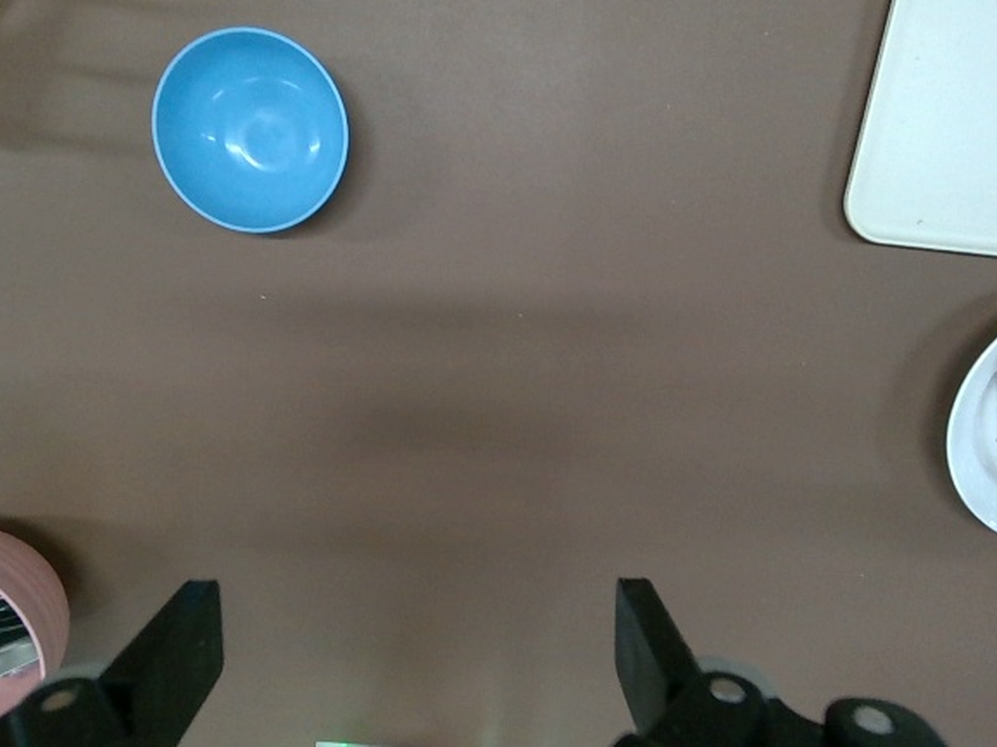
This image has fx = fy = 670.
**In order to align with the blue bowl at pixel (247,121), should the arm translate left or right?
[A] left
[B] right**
[A] left

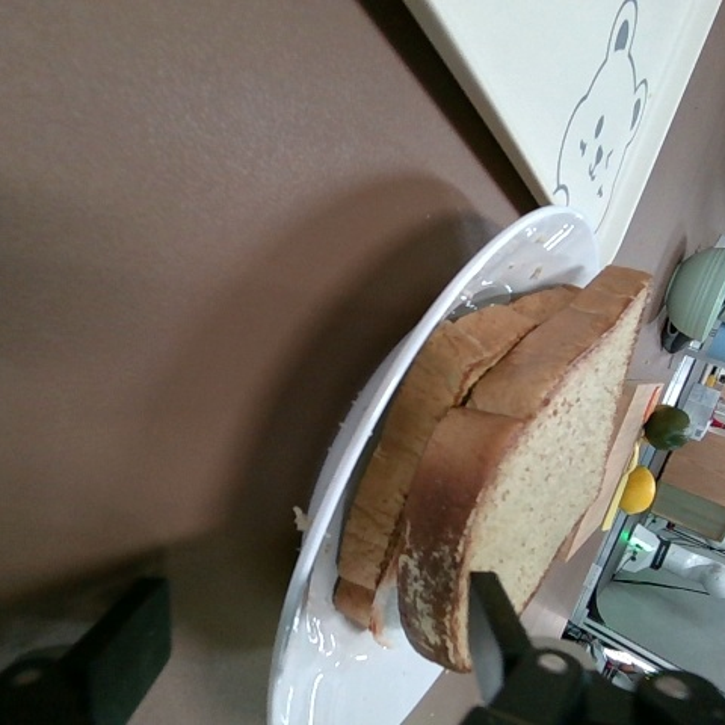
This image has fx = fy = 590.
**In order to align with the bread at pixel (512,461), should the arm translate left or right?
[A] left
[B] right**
[B] right

